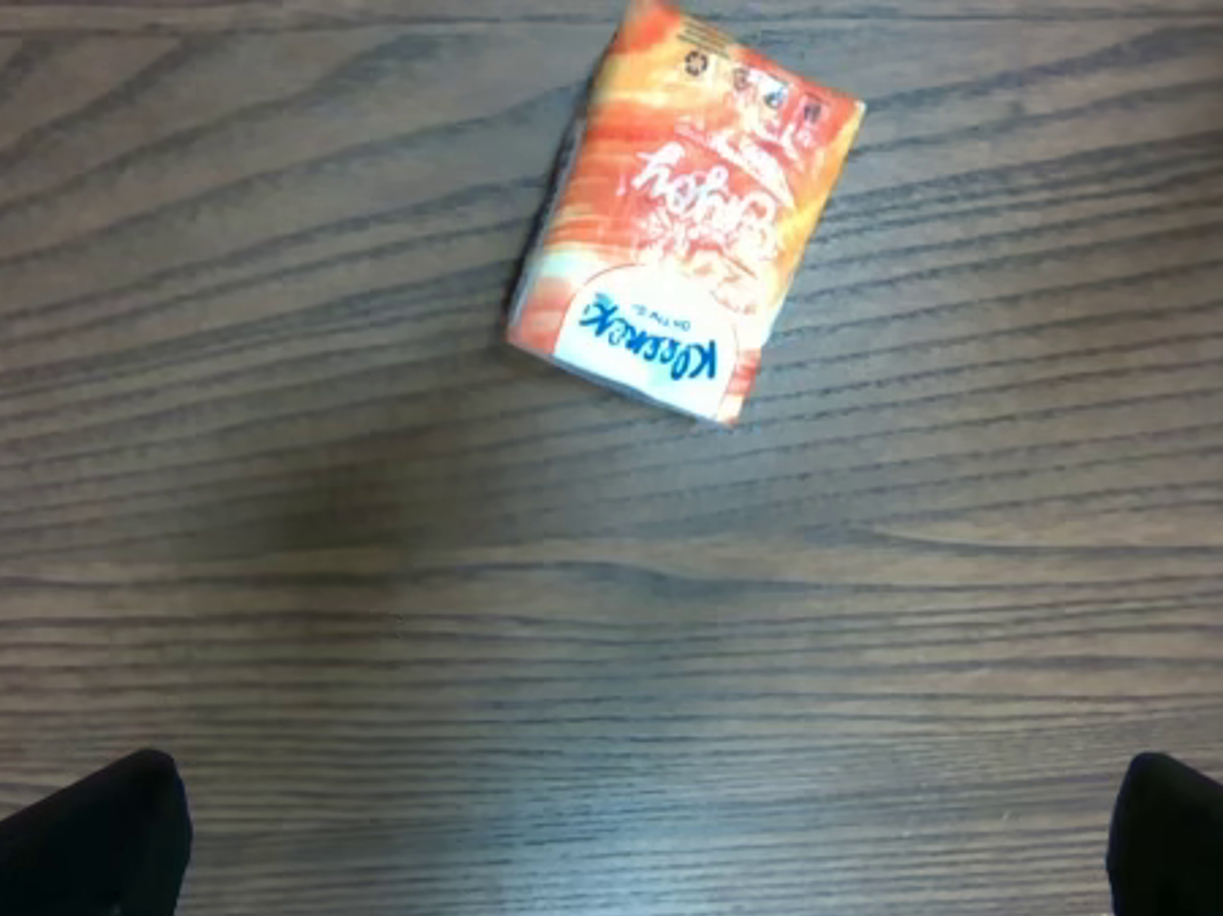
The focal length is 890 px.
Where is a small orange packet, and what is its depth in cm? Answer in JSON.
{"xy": [699, 161], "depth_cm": 17.9}
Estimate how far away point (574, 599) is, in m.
0.224
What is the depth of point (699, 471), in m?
0.221
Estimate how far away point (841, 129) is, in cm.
18.2
